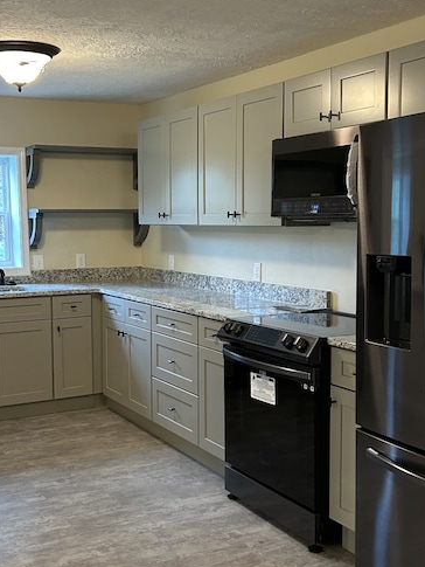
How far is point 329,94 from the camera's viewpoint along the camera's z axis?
3431 millimetres

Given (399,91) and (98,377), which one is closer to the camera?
(399,91)

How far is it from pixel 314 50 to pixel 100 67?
1.26 metres

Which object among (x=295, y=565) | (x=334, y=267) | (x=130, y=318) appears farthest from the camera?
(x=130, y=318)

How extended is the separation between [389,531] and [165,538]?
1157mm

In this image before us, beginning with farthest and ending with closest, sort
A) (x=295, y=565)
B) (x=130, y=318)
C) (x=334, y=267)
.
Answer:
(x=130, y=318), (x=334, y=267), (x=295, y=565)

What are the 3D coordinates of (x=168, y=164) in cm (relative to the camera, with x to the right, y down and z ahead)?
(-30, -81, 493)

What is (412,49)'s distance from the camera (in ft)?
9.78

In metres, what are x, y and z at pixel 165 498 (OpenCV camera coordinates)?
(-0.25, 1.11, 3.76)

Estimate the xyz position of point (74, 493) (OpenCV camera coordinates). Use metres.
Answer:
(-0.73, 1.11, 3.81)

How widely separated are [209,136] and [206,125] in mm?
80

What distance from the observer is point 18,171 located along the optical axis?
220 inches

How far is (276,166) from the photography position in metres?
3.73

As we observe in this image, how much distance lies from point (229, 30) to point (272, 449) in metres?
2.00

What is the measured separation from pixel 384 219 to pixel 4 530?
7.37 ft

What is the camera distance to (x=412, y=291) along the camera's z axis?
242 centimetres

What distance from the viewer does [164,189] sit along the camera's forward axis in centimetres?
502

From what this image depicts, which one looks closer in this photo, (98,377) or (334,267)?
(334,267)

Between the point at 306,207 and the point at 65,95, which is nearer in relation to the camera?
the point at 306,207

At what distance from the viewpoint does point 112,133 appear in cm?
589

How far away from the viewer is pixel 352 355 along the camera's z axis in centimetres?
299

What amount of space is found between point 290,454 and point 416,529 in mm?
899

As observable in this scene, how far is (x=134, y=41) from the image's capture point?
3671 millimetres
